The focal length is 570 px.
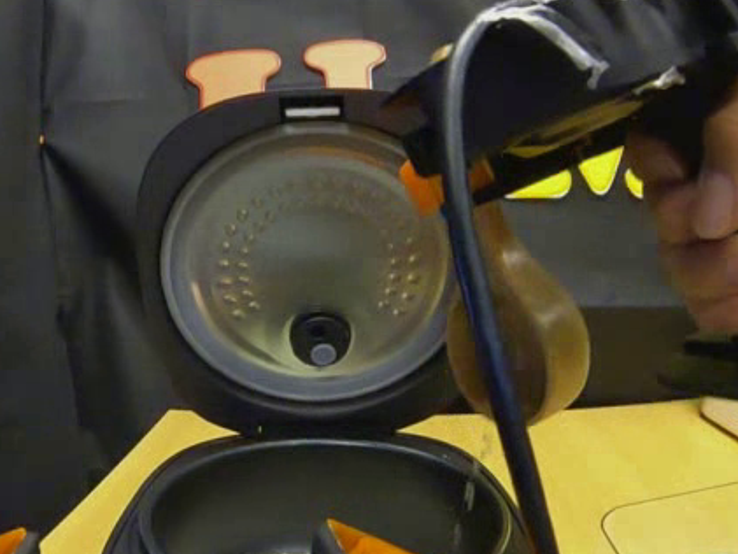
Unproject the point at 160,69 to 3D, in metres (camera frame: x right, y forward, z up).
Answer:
(-0.310, 0.792, 0.385)

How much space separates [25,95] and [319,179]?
2.537 ft

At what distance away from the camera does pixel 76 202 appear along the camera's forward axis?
0.792 metres

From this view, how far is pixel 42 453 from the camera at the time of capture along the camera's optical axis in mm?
767

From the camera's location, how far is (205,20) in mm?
794

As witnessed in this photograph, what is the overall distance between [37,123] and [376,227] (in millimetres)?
776

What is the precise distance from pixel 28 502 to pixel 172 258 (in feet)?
2.493

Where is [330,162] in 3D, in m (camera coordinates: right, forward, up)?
(-0.018, 0.294, 0.070)

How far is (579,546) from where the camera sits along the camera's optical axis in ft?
1.420

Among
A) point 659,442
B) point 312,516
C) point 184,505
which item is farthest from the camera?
point 659,442

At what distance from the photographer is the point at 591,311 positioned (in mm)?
755

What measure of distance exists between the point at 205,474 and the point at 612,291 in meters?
0.649

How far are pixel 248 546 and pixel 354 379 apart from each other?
0.449 feet

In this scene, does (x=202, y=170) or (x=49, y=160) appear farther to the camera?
(x=49, y=160)

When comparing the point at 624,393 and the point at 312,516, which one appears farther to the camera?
the point at 624,393

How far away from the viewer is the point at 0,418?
0.707 meters

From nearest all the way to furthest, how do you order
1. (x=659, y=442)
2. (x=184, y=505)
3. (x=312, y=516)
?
(x=184, y=505)
(x=312, y=516)
(x=659, y=442)

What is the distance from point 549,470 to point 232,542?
0.433 metres

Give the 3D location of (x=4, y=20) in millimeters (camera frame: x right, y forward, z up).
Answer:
(-585, 722, 534)

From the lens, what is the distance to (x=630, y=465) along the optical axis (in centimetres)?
59.7

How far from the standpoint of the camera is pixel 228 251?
12.23 inches

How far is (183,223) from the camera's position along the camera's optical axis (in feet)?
0.969

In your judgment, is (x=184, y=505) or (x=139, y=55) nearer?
(x=184, y=505)
